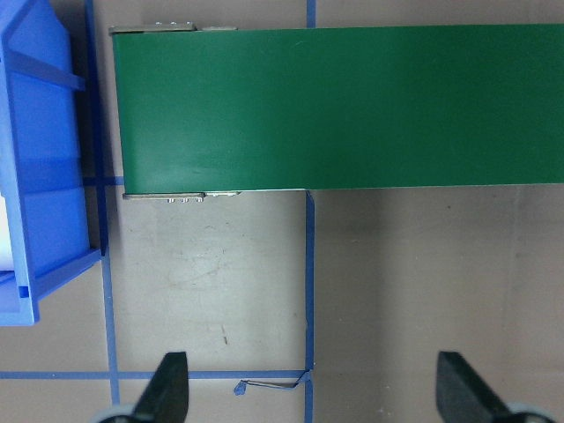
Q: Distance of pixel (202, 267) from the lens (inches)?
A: 19.0
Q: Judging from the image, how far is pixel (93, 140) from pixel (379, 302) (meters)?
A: 0.380
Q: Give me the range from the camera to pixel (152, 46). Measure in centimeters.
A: 37.9
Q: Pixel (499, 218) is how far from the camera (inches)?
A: 18.7
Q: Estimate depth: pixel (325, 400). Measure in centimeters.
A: 50.8
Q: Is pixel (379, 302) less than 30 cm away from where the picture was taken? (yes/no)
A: no
